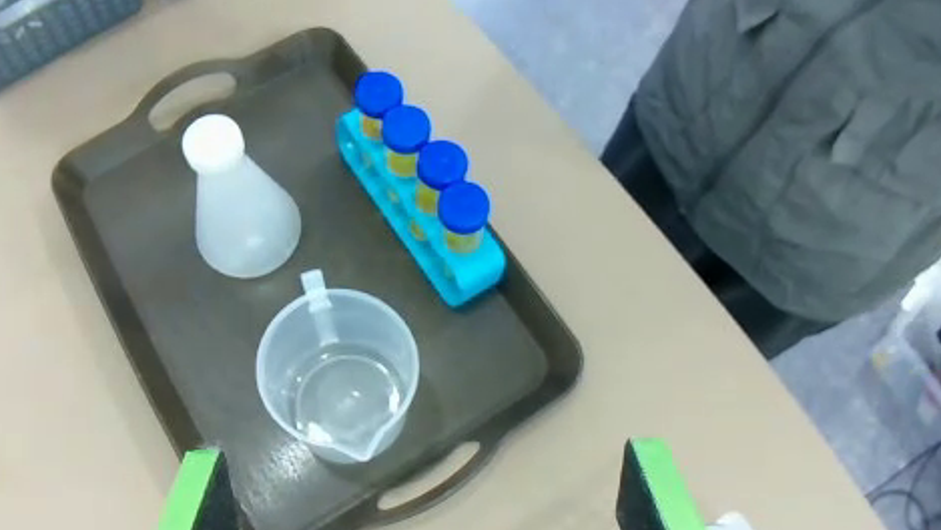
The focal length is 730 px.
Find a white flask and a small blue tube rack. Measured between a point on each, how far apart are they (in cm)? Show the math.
White flask: pixel (247, 215), depth ≈ 50.2 cm
Small blue tube rack: pixel (458, 276), depth ≈ 50.8 cm
Difference across the image ≈ 15.3 cm
Depth difference = 50.8 - 50.2 = 0.6 cm
Total distance = √(difference across the image² + depth difference²) = √(15.3² + 0.6²) = 15.3 cm
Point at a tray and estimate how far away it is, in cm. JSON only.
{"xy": [502, 356], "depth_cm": 54.2}
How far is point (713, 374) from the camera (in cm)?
54.1
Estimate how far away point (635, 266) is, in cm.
57.8
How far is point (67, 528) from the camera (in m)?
0.480
